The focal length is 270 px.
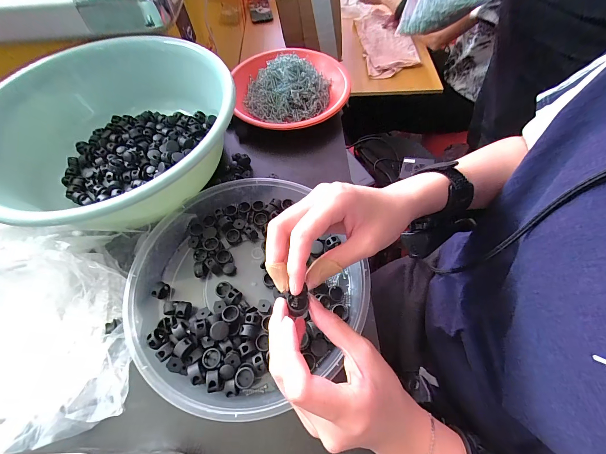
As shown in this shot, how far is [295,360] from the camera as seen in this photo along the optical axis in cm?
15.6

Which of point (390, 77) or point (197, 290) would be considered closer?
point (197, 290)

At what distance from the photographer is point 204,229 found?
0.324m

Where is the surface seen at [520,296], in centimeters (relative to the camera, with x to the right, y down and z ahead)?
(19.4, 6.2, 24.5)

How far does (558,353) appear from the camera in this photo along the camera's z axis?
20.1cm

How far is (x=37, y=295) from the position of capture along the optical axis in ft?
0.931

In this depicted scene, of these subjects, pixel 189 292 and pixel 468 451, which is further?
pixel 189 292

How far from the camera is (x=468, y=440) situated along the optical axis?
0.217 meters

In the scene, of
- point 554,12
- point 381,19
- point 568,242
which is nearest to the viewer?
point 568,242

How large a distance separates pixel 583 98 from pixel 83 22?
582mm

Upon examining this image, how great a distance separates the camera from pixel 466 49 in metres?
0.925

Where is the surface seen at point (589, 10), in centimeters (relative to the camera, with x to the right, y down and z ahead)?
(37.4, -28.3, 36.0)

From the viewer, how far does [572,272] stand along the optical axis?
19.6 cm

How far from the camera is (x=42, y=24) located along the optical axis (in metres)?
0.389

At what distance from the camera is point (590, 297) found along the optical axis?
18.1cm

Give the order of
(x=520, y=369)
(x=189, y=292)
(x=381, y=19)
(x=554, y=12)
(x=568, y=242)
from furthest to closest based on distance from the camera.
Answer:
(x=381, y=19)
(x=554, y=12)
(x=189, y=292)
(x=520, y=369)
(x=568, y=242)

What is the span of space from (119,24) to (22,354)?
1.380 feet

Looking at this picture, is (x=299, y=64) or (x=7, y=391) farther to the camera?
(x=299, y=64)

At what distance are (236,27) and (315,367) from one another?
125.5cm

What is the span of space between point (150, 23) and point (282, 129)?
24.1cm

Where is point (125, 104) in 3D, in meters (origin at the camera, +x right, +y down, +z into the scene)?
(-0.277, -0.191, 0.427)

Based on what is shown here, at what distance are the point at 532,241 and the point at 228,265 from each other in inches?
11.36

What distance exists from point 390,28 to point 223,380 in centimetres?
118.2
